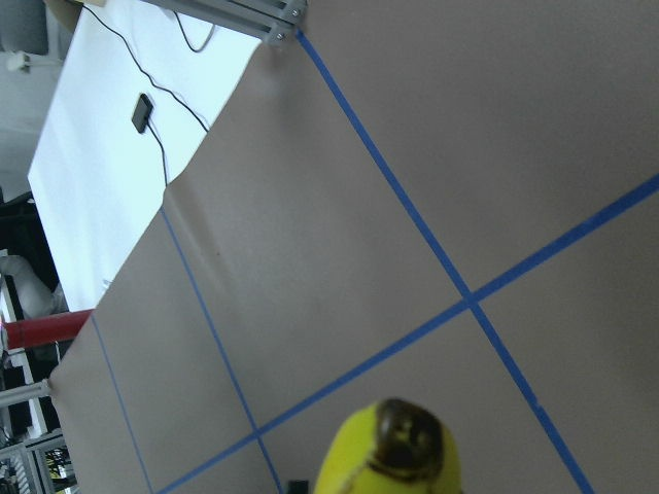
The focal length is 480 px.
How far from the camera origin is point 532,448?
1.370 ft

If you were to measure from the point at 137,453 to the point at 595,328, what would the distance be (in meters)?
0.903

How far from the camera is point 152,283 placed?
0.852 metres

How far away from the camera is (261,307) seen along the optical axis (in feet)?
2.149

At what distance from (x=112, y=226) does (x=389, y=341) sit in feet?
2.973

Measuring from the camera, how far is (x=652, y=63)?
33.9cm

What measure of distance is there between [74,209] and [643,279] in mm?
1365

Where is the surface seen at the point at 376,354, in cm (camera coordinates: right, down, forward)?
(5.2, 12.1, 52.7)

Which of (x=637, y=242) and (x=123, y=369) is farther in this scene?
(x=123, y=369)

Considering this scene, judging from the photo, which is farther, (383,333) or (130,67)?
(130,67)

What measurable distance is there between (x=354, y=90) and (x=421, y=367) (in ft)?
0.999

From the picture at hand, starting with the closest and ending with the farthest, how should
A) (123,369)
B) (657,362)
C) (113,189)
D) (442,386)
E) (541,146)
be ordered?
(657,362) → (541,146) → (442,386) → (123,369) → (113,189)

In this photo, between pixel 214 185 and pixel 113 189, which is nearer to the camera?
pixel 214 185

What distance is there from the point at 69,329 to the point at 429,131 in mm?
1053

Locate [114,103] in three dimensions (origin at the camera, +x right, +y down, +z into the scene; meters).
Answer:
(-0.504, -0.333, 1.111)

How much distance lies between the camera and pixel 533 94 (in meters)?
0.394

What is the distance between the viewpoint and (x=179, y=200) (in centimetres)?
77.1

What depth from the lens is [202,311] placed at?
0.754 meters

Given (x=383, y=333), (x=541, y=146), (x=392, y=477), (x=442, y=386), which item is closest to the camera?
(x=392, y=477)

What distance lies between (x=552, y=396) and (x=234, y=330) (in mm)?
445

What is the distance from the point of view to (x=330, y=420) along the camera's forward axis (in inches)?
22.90

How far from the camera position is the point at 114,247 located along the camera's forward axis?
3.850ft

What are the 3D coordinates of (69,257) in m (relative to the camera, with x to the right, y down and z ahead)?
(-0.755, 0.036, 1.376)
